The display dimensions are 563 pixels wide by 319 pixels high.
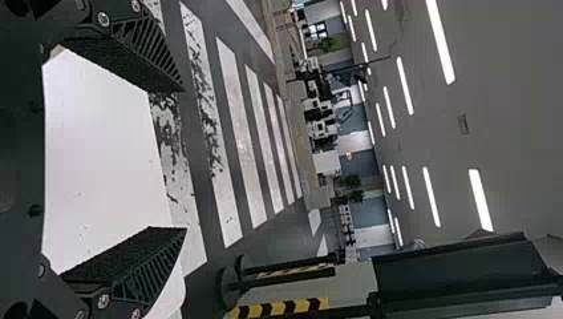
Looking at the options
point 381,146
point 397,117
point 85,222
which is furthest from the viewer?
point 381,146

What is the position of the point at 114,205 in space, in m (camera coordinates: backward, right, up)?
(-0.506, -0.302, -0.083)

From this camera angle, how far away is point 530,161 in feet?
8.25

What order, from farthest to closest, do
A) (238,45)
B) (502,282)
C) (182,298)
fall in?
(238,45) → (502,282) → (182,298)

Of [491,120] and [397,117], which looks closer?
[491,120]

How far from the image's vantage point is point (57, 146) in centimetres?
42.9

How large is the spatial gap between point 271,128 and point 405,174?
505.5cm

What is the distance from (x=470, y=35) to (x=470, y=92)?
636mm

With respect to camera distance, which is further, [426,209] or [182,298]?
[426,209]

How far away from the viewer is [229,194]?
108.67 inches

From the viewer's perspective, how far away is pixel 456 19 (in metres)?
3.31

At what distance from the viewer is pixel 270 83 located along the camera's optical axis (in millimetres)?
5670

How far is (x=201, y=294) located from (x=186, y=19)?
2363mm

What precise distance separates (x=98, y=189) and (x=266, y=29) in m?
6.68

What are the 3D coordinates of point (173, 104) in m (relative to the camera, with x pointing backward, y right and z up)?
(-2.148, -0.841, 0.402)

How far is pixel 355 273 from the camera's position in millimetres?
2667

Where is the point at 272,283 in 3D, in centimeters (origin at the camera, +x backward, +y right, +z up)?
(-220.1, -10.1, -96.1)

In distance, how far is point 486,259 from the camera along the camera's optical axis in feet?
4.33

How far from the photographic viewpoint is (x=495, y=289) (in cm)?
126.8

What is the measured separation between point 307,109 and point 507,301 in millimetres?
8314

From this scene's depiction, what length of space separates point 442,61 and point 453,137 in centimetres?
107.9

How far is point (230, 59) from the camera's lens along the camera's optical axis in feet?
11.93

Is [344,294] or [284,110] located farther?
[284,110]
